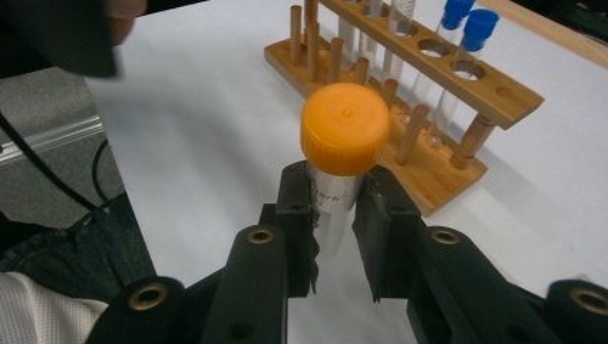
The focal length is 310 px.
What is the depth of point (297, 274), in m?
0.078
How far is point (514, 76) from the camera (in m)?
0.343
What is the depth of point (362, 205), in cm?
9.1
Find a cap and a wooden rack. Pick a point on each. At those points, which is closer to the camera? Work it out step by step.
Cap: at (344, 126), depth ~ 5.6 cm
Wooden rack: at (436, 172), depth ~ 24.3 cm
Comparison: 5.6 < 24.3
Closer: cap
